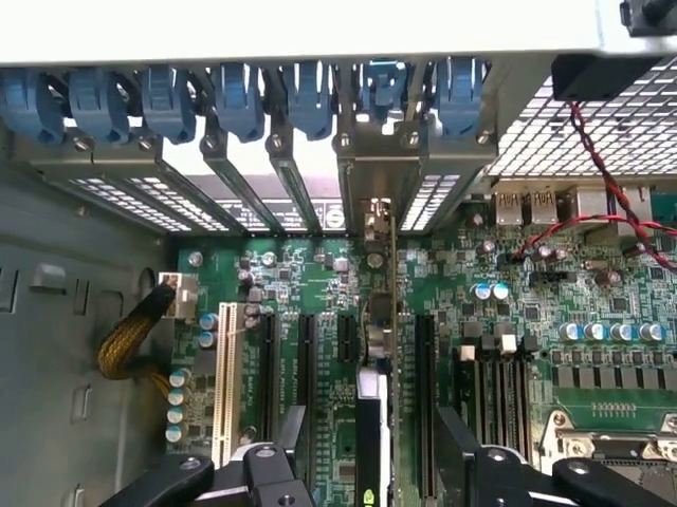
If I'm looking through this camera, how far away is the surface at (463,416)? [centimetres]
~20.8 cm

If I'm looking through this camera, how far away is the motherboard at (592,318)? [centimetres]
~21.8 cm

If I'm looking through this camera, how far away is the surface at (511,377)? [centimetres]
~21.2 cm

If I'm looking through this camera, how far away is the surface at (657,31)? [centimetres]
~8.2 cm

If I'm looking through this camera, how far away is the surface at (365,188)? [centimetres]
~15.1 cm

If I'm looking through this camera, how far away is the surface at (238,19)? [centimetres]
~8.6 cm

